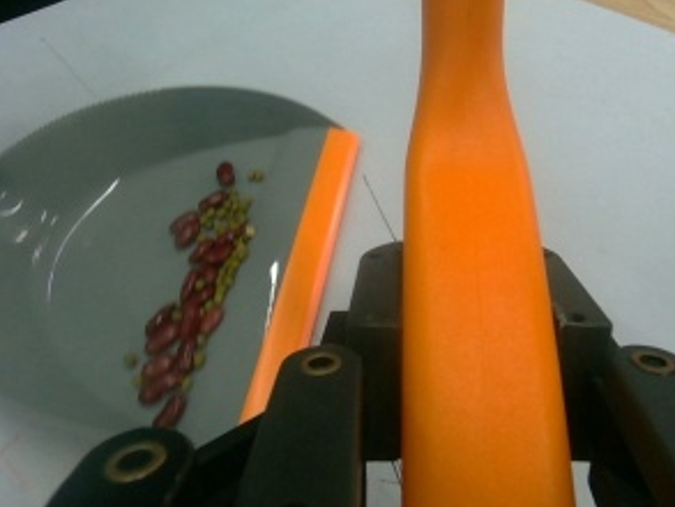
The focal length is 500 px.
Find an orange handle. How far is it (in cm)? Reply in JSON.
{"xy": [484, 436], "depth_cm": 6.8}
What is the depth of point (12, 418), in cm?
19.4
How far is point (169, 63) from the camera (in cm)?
34.2
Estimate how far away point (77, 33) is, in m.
0.37
